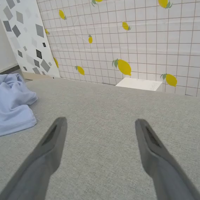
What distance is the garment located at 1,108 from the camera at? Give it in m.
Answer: 0.335 m
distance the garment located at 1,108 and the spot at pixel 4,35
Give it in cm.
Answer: 186.1 cm
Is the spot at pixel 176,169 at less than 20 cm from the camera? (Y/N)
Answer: Y
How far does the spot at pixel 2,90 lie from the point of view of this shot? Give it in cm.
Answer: 35.6 cm
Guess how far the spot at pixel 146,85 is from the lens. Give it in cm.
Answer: 88.3 cm
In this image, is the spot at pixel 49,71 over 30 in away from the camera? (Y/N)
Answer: Y
